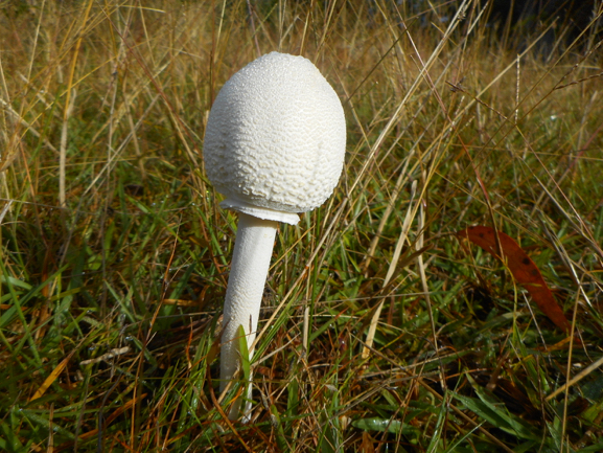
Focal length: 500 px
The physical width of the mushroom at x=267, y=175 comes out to 5.4 cm.
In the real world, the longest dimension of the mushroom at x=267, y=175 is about 14.7 cm.
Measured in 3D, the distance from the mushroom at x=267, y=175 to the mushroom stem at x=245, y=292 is 6.2 cm.
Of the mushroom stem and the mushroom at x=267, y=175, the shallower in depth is the mushroom.
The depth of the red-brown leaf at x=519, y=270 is 30.5 cm.
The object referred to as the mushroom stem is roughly 9.3 cm long.
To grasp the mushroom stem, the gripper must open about 1.6 cm.
